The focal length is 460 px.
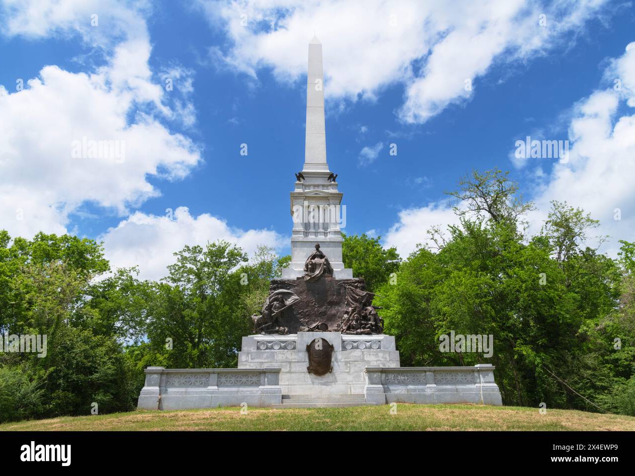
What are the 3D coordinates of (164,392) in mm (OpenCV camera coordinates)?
(-5634, 5682, 17100)

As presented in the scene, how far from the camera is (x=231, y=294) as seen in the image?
41.9m

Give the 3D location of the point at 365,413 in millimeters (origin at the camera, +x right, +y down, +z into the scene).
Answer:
(1433, 5243, 13916)

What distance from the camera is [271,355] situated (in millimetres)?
20320

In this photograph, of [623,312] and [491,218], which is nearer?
[623,312]

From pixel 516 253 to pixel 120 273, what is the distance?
112 ft

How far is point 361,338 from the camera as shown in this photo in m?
20.8

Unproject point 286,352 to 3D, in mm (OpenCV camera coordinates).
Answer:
(-1371, 5003, 20349)

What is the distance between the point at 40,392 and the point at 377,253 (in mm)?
34380

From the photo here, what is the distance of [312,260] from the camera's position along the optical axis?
2349 cm

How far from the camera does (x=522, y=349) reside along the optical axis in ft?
82.2

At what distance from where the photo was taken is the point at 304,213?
26.1 m

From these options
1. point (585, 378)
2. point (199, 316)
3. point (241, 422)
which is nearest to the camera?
point (241, 422)

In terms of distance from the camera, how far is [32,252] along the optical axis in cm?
3756

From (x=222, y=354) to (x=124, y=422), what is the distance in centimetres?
2794

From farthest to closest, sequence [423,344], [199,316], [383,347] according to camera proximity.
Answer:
[199,316]
[423,344]
[383,347]

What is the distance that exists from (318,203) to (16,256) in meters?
26.9

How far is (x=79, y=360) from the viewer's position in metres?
20.7

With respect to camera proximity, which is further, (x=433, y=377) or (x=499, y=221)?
(x=499, y=221)

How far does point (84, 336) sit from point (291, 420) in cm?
1433

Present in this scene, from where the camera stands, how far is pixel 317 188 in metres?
26.7

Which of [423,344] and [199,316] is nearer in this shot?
[423,344]

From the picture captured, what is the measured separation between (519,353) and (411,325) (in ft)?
24.9
